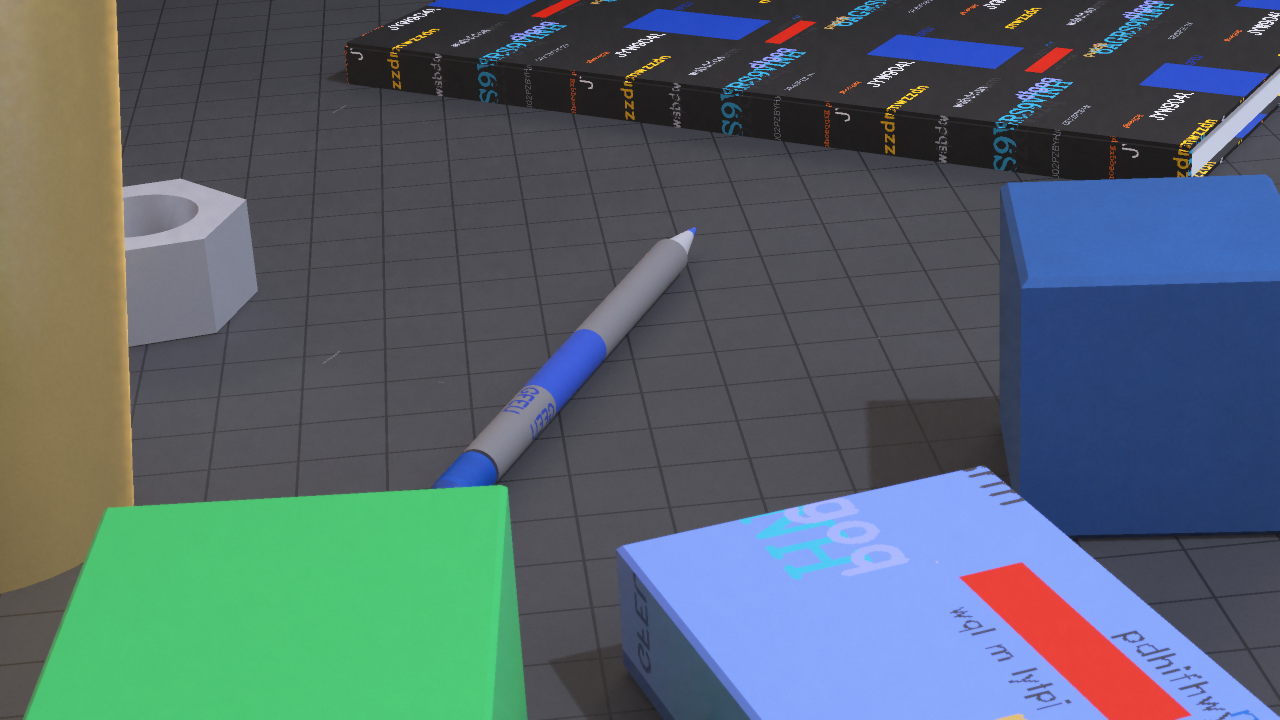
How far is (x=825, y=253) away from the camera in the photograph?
0.52 metres

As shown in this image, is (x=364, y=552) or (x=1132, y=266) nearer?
(x=364, y=552)

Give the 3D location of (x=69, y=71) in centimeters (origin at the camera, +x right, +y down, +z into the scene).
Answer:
(-8.7, -4.4, 38.0)

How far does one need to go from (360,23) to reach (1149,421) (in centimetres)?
36.4

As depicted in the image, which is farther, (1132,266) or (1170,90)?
(1170,90)

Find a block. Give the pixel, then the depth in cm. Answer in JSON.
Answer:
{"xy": [1142, 354], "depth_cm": 38.7}

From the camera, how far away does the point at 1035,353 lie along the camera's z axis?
1.274 feet

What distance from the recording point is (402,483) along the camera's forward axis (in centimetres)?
43.4

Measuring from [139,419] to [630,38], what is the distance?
215 millimetres

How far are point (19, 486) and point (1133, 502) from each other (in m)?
0.18

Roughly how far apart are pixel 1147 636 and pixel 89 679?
0.14 meters

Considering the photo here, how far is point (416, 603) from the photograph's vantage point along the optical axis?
1.000 feet

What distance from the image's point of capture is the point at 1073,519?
0.40m

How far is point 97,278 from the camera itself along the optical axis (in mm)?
399

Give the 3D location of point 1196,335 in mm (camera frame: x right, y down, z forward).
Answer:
(86, -4, 385)

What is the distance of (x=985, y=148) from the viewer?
1.846 ft

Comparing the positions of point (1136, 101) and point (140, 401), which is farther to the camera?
point (1136, 101)

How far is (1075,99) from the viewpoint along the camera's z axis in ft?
1.88
